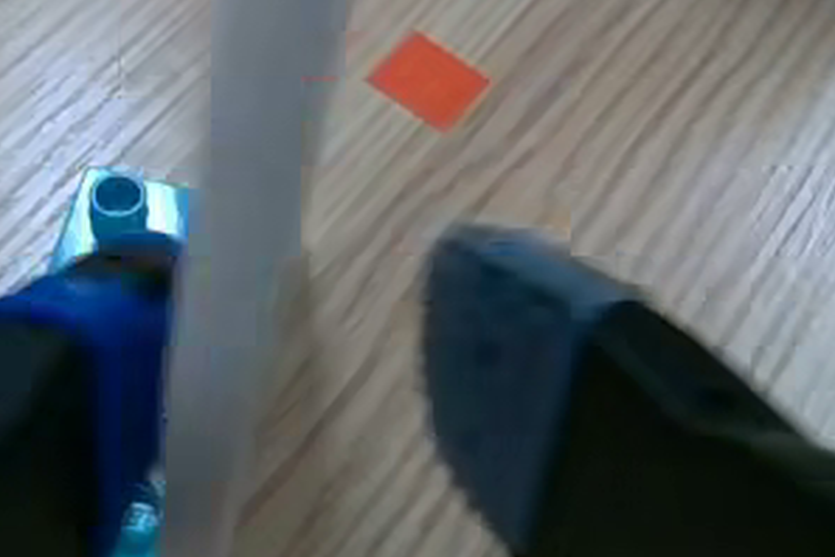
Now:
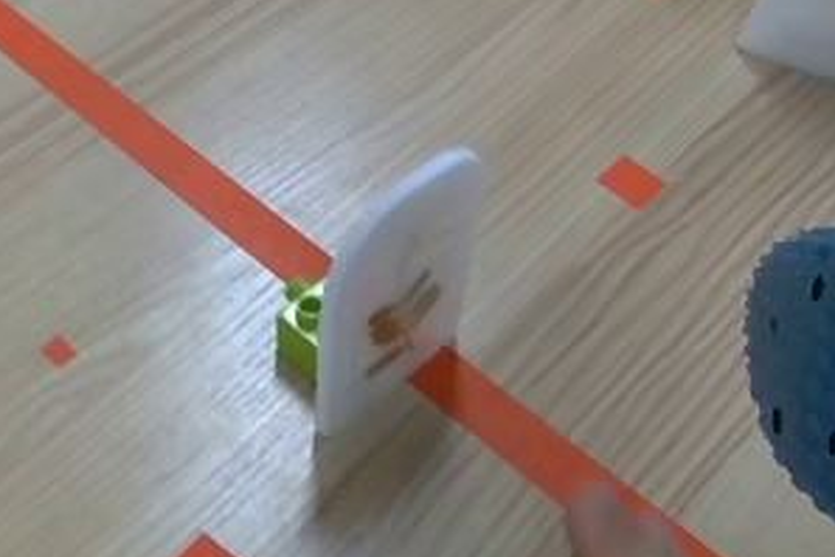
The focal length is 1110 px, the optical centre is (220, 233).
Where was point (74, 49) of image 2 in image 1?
out of view
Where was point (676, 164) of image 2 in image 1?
[501, 45]
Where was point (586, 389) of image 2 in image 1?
[357, 514]
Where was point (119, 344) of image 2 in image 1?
out of view
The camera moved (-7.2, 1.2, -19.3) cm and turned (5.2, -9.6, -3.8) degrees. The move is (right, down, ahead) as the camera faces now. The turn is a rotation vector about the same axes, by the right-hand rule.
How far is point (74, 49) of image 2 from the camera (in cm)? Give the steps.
In image 1: out of view, so can't triangulate
Depth by eye ≈ 46.3 cm
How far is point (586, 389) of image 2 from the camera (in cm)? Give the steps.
In image 1: (357, 514)
Lens distortion: small
With the camera's turn undone = (357, 514) rotated by (-5.2, 9.6, 3.8) degrees = (535, 652)
Parallax in y = 652 - 389 = 263 px
Pixels from centre = 652 - 233 = 419 px
Depth = (focal length * move down - pixels from centre * move ahead) / parallax = (1110 * 1.2 - 419 * (-19.3)) / 263 = (1332 - (-8086.7)) / 263 = 9418.7 / 263 = 35.8 cm
